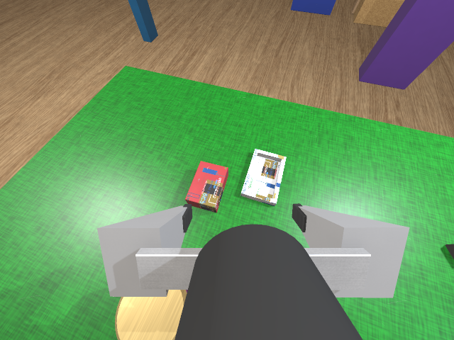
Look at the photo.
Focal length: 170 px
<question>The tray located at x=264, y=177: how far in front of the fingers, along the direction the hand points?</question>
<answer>212 mm</answer>
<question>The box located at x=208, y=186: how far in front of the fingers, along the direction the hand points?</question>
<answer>163 mm</answer>
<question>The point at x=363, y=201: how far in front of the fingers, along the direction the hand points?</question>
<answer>183 mm</answer>
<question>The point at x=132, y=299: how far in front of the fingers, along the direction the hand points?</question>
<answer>6 mm</answer>
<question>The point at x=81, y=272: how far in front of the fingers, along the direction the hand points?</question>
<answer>102 mm</answer>
